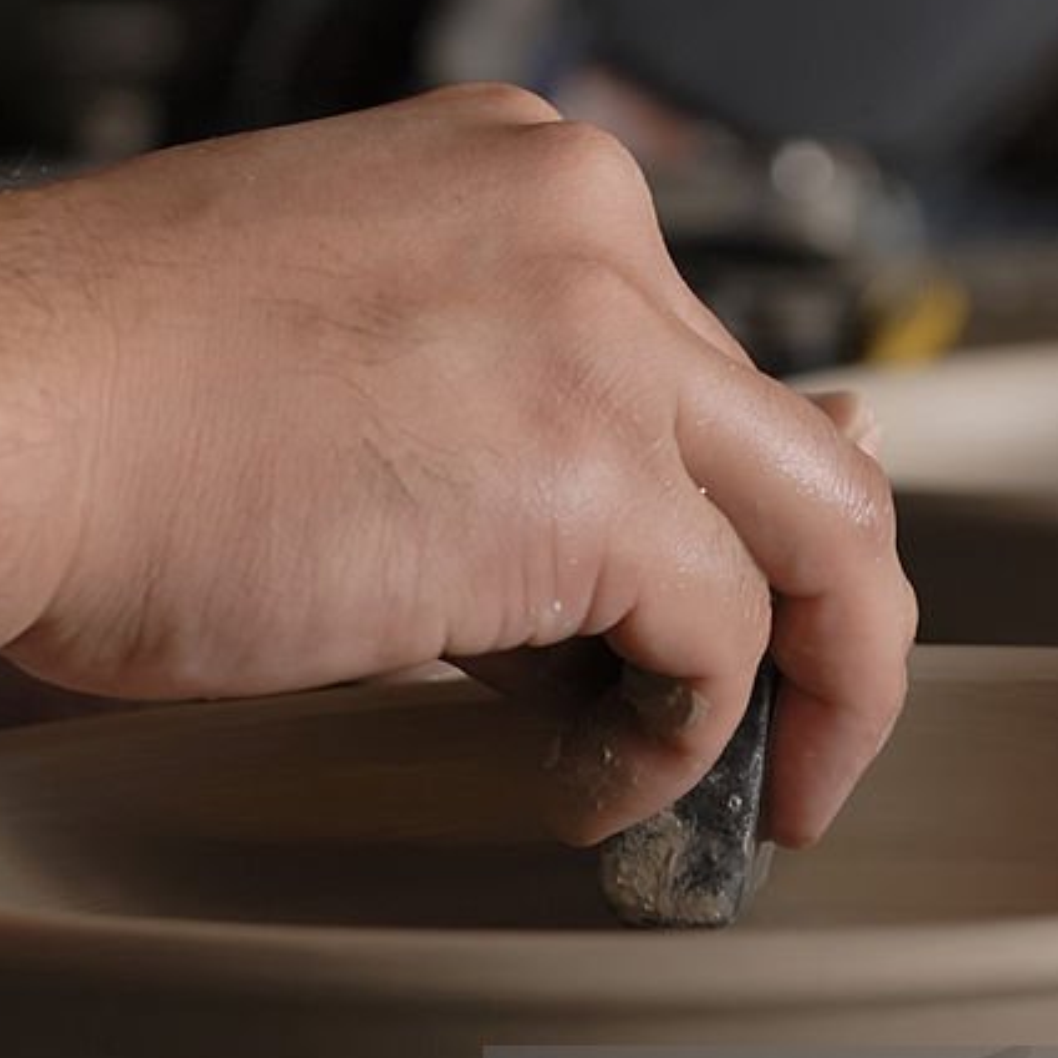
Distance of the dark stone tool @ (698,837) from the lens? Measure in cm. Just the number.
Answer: 66.6
